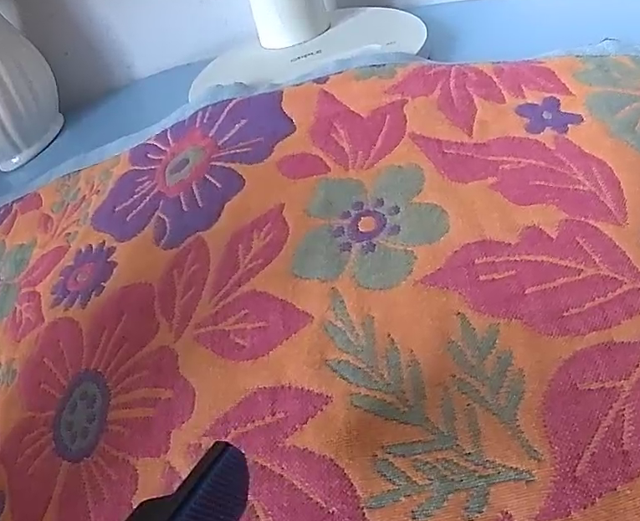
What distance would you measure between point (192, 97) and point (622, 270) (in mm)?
271

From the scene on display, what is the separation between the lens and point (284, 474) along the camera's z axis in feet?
0.445

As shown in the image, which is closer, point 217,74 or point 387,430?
point 387,430

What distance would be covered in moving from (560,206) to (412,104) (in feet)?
0.305

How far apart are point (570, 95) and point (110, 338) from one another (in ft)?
0.760

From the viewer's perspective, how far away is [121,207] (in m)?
0.260

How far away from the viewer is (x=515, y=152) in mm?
203

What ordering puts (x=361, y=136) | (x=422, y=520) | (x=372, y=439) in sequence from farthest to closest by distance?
(x=361, y=136)
(x=372, y=439)
(x=422, y=520)

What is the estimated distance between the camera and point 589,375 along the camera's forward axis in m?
0.127

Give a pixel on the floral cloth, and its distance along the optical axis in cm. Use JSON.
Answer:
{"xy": [453, 310], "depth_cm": 15.7}

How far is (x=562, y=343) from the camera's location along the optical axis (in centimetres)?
13.7

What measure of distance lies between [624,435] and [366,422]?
71 millimetres

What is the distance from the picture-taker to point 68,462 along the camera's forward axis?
0.527 ft

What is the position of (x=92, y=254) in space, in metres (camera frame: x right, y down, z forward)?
(-0.116, -0.005, 0.243)

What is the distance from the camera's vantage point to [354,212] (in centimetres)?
20.4

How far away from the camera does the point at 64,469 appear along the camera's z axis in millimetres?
159

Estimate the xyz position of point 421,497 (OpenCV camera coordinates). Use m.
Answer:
(0.024, 0.060, 0.120)

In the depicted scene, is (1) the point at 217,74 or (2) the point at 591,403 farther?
(1) the point at 217,74
